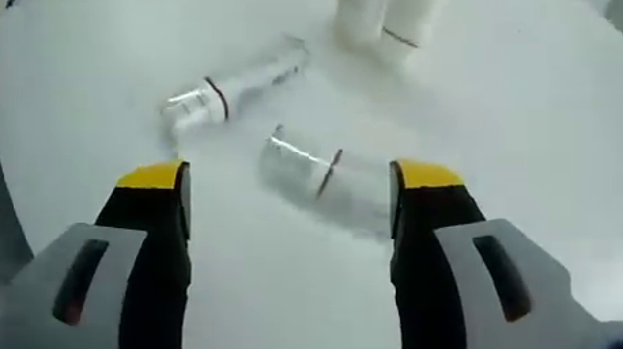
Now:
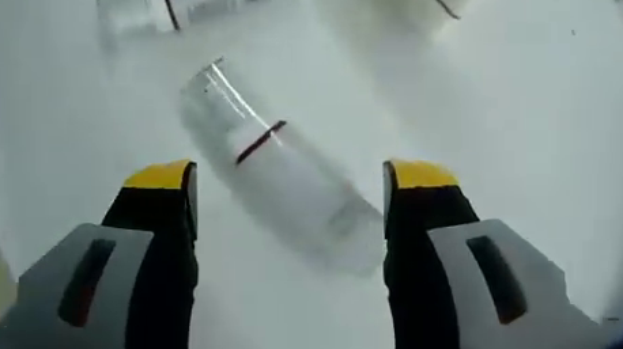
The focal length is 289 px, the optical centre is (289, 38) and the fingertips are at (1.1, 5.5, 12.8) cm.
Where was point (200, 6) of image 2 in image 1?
[243, 96]
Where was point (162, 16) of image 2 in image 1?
[216, 110]
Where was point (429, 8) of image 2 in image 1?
[396, 48]
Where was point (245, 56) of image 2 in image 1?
[287, 124]
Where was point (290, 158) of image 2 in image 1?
[353, 182]
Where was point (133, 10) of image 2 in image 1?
[192, 110]
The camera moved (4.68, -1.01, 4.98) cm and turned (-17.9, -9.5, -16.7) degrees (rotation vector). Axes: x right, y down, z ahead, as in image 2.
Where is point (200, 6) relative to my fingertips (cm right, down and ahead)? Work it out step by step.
In image 1: (243, 96)
Lens distortion: small
Corrected for the turn = (243, 96) rotated by (17.9, 9.5, 16.7) degrees = (290, -3)
Disparity in x = 290 - 200 = 90 px
Pixels from centre = 290 - 289 = 1 px
Depth = (focal length × move right - pixels from centre × move ahead) / disparity = (289 × 4.68 - 1 × 4.98) / 90 = (1352.52 - 4.98) / 90 = 1347.54 / 90 = 15.0 cm
Right of the camera ≈ -4.8 cm
Down from the camera ≈ -1.7 cm
From the fingertips = (right, down, depth) - fingertips = (-4.8, -1.7, 15.0) - (1.1, 5.5, 12.8) = (-5.9, -7.2, 2.2) cm
Between the fingers? no
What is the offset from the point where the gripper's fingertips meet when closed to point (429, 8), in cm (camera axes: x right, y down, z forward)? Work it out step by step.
In image 1: (396, 48)
Lens distortion: too large to triangulate
Estimated depth ≈ 17.2 cm
Right of the camera ≈ 9.1 cm
Down from the camera ≈ -1.9 cm
From the fingertips = (right, down, depth) - fingertips = (9.1, -1.9, 17.2) - (1.1, 5.5, 12.8) = (8.0, -7.4, 4.4) cm
Between the fingers? no
